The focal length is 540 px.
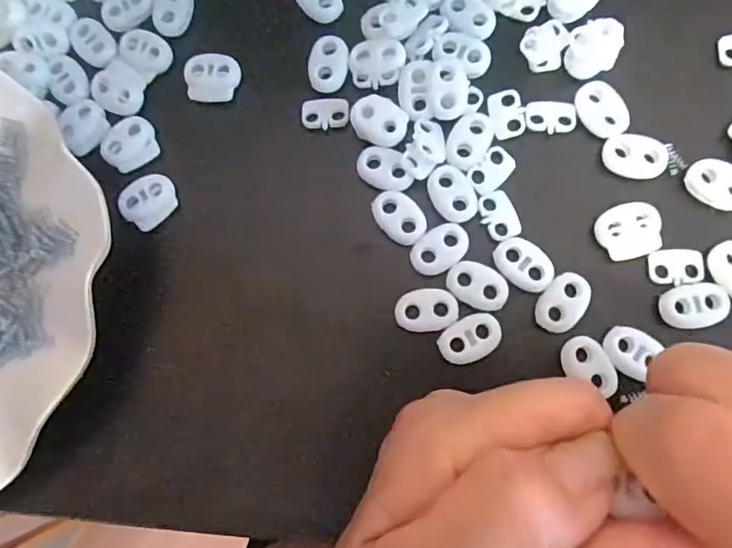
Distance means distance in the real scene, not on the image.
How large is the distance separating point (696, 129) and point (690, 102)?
11 millimetres

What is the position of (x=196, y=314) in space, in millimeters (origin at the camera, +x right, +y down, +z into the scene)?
(-70, 17, 224)

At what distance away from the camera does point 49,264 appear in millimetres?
197

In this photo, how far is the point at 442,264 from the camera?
7.86 inches

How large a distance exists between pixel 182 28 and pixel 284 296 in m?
0.121

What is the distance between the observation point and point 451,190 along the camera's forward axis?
203mm

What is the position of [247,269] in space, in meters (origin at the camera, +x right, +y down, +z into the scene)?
(-0.052, -0.002, 0.239)

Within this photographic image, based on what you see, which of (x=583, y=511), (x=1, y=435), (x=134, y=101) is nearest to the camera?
(x=583, y=511)

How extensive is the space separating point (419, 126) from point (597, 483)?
0.448 ft

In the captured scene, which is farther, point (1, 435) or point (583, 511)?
point (1, 435)

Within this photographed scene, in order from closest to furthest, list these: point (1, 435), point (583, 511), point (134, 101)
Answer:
point (583, 511) < point (1, 435) < point (134, 101)

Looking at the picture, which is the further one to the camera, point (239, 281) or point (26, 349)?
point (239, 281)

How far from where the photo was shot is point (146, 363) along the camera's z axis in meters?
0.210

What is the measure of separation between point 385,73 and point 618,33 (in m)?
0.087

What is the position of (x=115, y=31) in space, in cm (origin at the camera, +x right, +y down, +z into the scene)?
(-10.3, -9.9, 22.3)

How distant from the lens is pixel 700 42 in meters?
0.207

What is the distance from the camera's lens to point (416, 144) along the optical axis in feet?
0.667

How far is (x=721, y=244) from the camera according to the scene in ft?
0.632

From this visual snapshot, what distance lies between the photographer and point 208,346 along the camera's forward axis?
22.8cm

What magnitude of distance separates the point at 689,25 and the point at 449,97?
0.097 meters

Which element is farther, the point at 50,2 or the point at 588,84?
the point at 50,2

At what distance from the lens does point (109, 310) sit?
197mm

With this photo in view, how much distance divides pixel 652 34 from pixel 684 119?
1.45 inches
